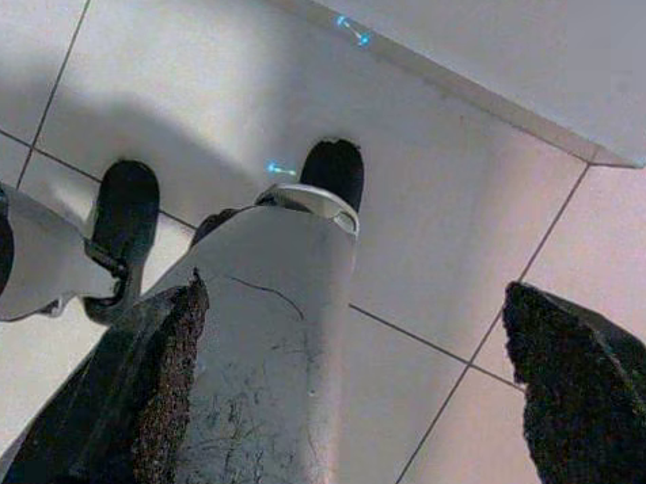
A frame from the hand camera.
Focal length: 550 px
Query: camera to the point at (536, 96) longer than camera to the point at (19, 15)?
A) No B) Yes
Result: A)
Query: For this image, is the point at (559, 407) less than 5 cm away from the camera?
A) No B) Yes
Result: A)
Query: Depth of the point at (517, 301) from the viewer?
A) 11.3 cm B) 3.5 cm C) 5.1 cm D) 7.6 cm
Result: A)
